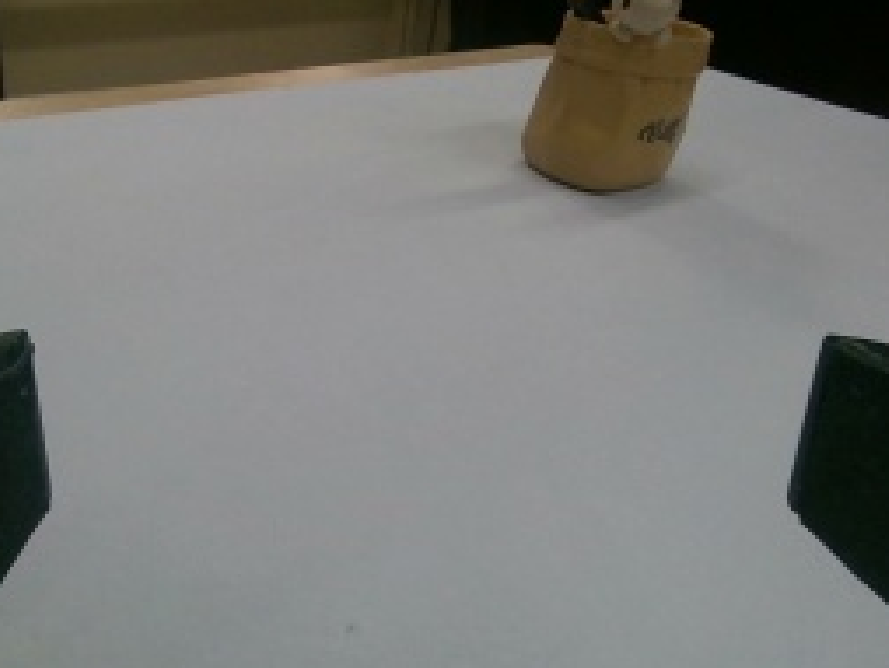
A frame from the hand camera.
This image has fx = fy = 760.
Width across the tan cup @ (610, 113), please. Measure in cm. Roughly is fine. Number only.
7
